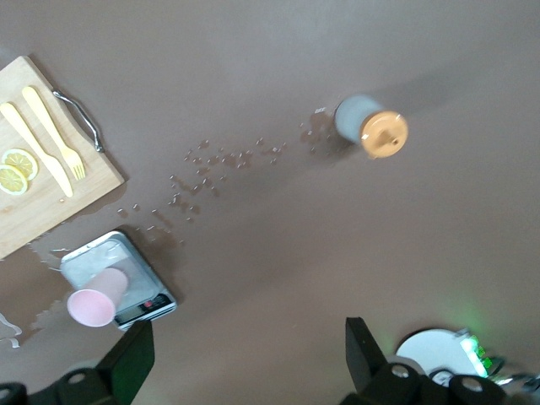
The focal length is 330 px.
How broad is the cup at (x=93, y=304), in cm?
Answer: 7.2
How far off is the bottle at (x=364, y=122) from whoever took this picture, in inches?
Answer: 15.3
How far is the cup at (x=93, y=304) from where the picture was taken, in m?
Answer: 0.537
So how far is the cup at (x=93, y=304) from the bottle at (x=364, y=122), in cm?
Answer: 50.7
